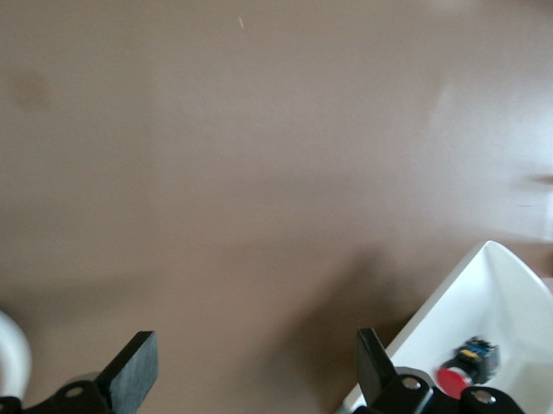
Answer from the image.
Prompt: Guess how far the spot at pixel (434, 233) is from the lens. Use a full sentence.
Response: The spot at pixel (434, 233) appears at a camera distance of 57.8 centimetres.

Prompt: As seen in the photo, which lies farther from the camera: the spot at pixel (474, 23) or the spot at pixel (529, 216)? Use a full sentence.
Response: Checking the spot at pixel (474, 23) against the spot at pixel (529, 216), the farther from the camera turns out to be the spot at pixel (529, 216).

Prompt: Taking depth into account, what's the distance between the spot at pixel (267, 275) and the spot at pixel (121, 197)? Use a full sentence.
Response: The distance separating the spot at pixel (267, 275) and the spot at pixel (121, 197) is roughly 19.9 centimetres.

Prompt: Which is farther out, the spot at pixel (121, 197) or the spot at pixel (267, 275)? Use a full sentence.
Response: Looking at the spot at pixel (121, 197) and the spot at pixel (267, 275), the one further back is the spot at pixel (267, 275).

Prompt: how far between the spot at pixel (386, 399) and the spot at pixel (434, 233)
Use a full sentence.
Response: distance from the spot at pixel (386, 399) to the spot at pixel (434, 233) is roughly 53.9 centimetres

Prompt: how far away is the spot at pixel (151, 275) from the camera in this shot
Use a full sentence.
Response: Along the camera's viewing axis, the spot at pixel (151, 275) is 36.7 centimetres out.

